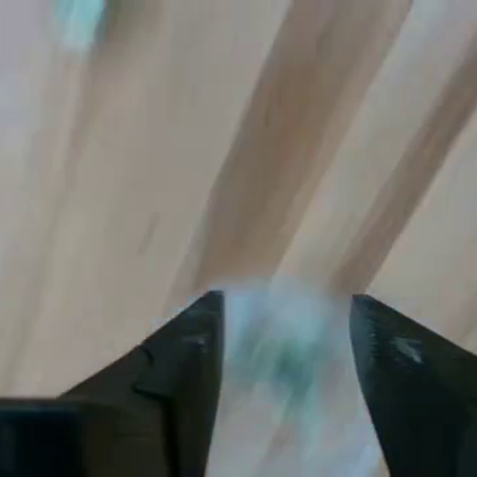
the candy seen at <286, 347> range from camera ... 22.8 cm
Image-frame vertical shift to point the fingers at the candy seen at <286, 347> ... down
